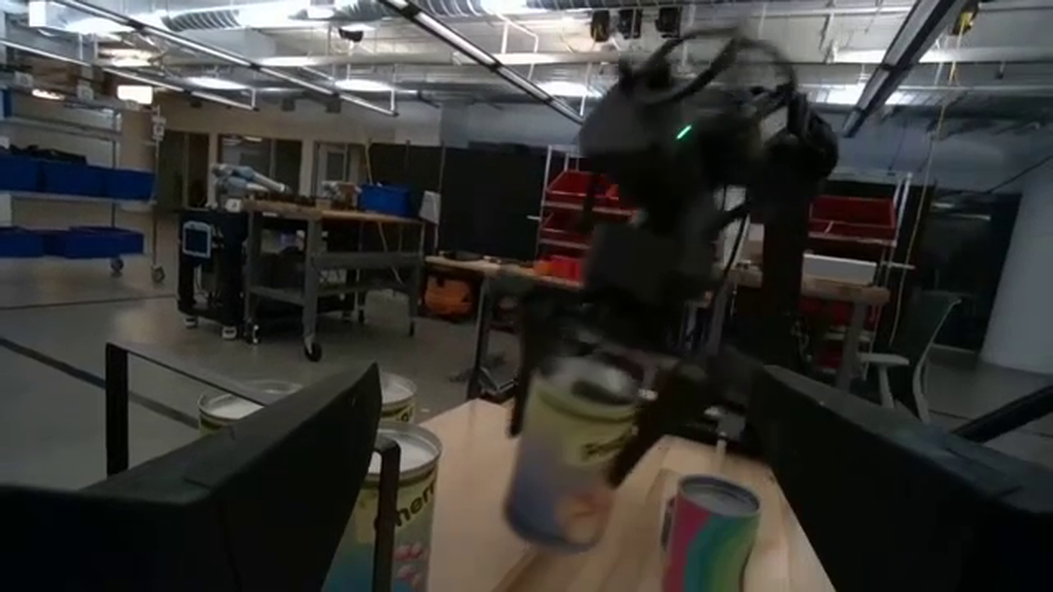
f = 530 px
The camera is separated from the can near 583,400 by two hundred ninety-seven millimetres.
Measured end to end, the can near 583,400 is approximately one hundred seventeen millimetres.
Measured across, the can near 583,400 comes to fifty-five millimetres.
